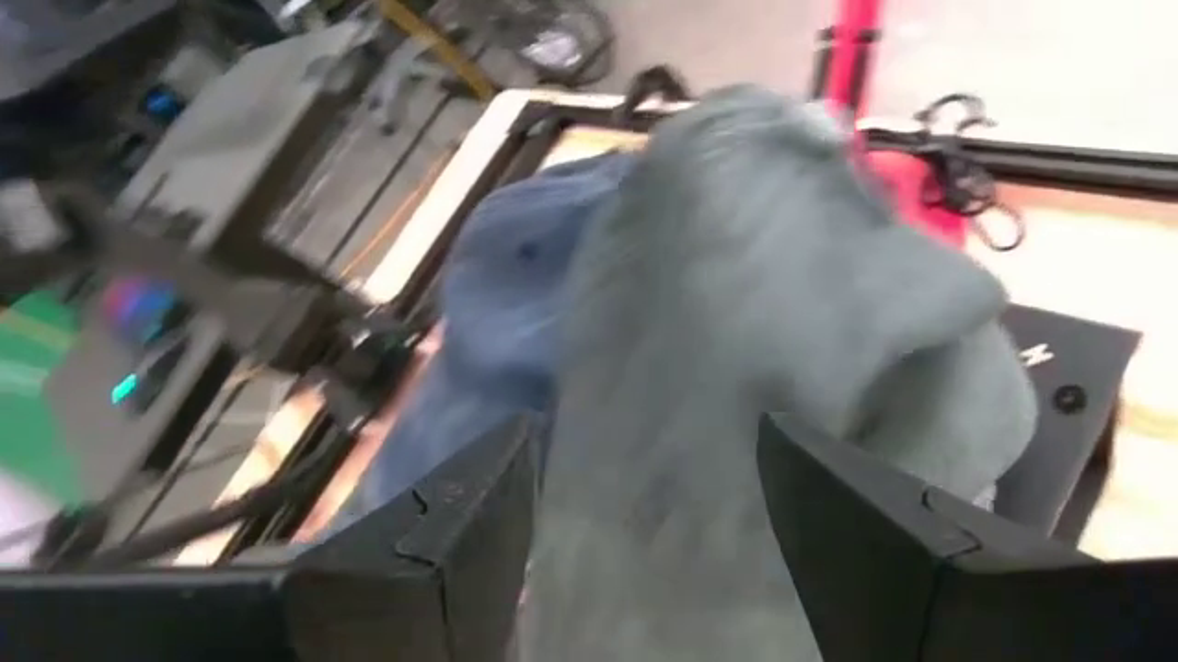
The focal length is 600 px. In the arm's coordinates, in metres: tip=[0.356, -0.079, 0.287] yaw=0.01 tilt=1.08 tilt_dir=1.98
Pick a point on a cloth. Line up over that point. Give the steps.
Cloth: pixel (488, 383)
Going straight down, the gripper lands at: (952, 622)
Offset right in the picture ≈ -0.140 m
Offset up in the picture ≈ 0.091 m
Picture right, in the arm's axes = (cos(yaw), sin(yaw)) = (cos(0.01), sin(0.01)) = (1.000, 0.010)
Picture up, in the arm's axes = (-sin(yaw), cos(yaw)) = (-0.010, 1.000)
Move = offset right × picture right + offset up × picture up = -0.140 × (1.000, 0.010) + 0.091 × (-0.010, 1.000) = (-0.141, 0.090) m
Goal = tip + move = (0.356, -0.079) + (-0.141, 0.090) = (0.215, 0.011) m
Distance to move = √((-0.141)² + 0.090²) = 0.167 m
Lined up before moving (within 0.02 m)? 0.167 ≥ 0.02, so no
